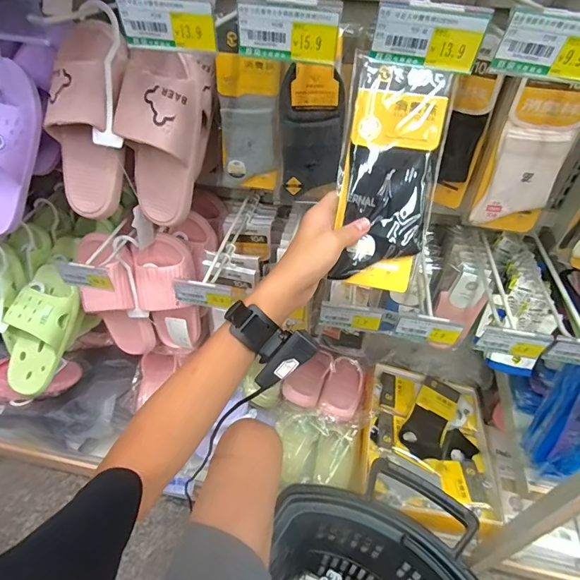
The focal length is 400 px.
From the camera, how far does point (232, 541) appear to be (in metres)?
0.50

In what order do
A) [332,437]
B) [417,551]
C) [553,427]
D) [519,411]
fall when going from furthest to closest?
[332,437], [519,411], [553,427], [417,551]

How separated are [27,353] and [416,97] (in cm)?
76.3

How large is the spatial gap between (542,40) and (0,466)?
135.7 cm

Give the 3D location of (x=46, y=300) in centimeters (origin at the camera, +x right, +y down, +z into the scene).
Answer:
(-43.9, 1.8, 72.5)

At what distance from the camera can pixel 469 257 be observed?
69.2 centimetres

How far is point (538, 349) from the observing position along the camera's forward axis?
0.51 meters

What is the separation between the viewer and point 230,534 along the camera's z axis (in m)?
0.51

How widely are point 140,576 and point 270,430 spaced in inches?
22.23

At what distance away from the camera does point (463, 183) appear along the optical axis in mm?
621

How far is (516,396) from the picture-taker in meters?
0.79

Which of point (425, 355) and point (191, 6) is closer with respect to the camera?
point (191, 6)

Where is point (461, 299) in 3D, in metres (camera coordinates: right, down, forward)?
(0.295, 0.016, 0.692)

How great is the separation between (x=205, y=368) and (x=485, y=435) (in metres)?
0.86

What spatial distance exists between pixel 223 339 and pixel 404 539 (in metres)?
0.46

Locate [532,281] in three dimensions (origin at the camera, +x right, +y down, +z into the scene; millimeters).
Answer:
(397, -14, 659)

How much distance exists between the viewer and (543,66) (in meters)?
0.30

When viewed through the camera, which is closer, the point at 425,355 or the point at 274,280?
the point at 274,280

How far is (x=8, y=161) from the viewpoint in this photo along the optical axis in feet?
1.79

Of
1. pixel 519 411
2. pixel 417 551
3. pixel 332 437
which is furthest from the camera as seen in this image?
pixel 332 437

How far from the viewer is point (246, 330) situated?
38.3 cm

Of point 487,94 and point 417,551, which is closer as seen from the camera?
point 487,94

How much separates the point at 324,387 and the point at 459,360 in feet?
1.19
